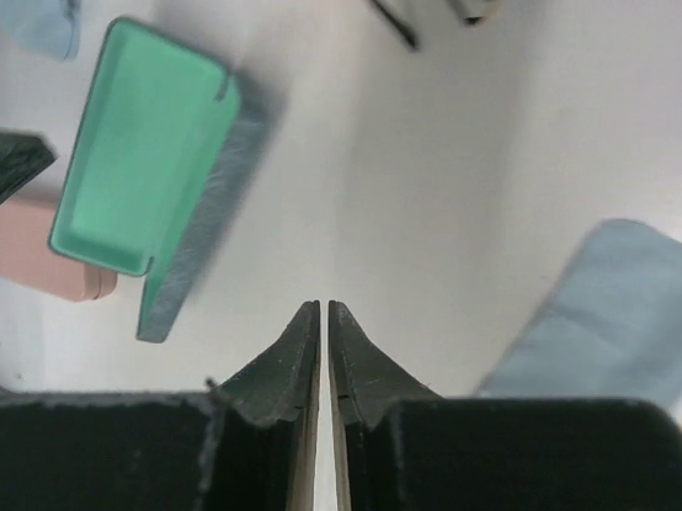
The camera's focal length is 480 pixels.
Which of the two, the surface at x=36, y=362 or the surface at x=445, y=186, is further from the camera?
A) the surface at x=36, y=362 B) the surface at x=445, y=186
A) the surface at x=36, y=362
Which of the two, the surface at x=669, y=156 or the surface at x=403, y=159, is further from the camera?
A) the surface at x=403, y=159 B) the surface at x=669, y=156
A) the surface at x=403, y=159
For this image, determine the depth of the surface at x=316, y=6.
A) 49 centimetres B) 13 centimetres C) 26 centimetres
C) 26 centimetres
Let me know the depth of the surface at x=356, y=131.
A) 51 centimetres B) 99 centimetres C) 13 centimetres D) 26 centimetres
D) 26 centimetres
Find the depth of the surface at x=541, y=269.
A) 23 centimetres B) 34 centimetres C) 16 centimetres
A) 23 centimetres
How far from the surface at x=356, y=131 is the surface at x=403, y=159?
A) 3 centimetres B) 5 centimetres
A) 3 centimetres
